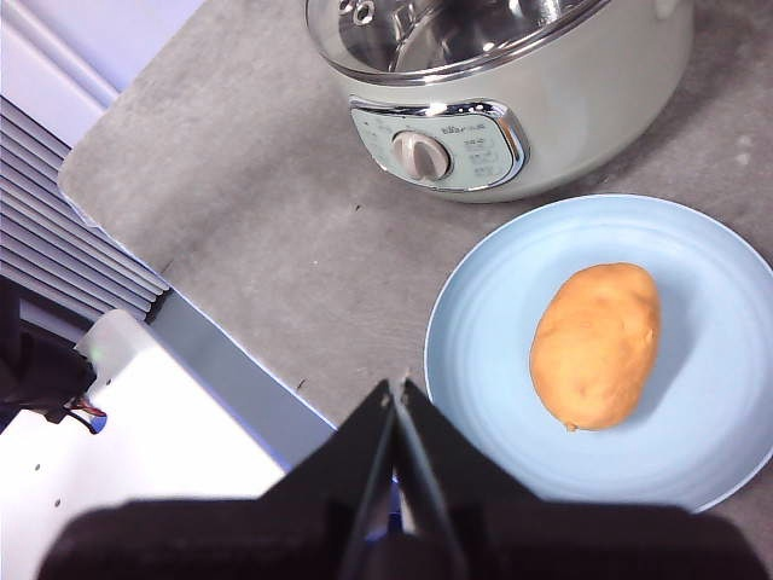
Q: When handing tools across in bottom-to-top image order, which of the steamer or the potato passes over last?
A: the steamer
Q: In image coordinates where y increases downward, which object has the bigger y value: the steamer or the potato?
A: the potato
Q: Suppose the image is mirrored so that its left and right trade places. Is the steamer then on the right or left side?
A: left
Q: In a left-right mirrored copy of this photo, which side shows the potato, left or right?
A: left
